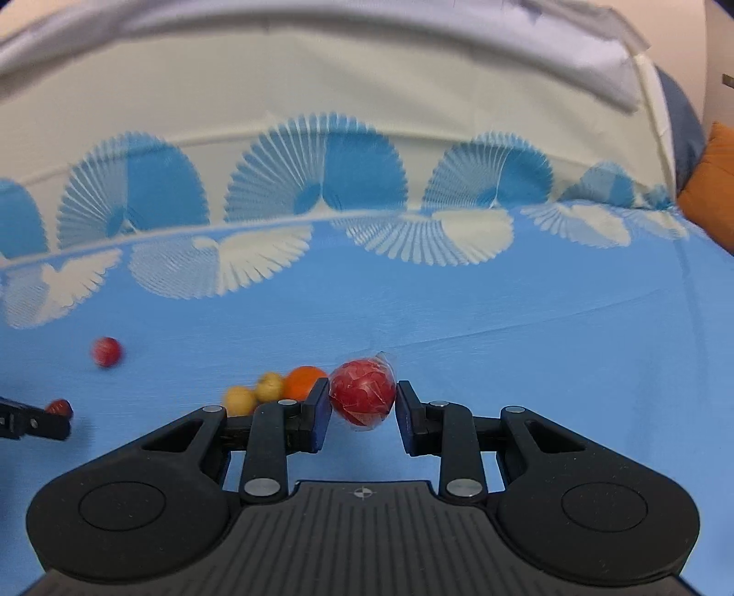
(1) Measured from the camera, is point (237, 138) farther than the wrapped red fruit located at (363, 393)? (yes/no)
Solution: Yes.
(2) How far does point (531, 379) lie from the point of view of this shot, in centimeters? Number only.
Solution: 26.6
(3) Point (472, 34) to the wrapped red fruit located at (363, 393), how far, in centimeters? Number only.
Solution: 55.8
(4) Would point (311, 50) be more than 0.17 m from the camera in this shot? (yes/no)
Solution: Yes.
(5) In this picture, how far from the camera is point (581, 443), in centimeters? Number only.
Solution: 6.6
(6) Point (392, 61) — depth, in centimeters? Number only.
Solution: 40.8
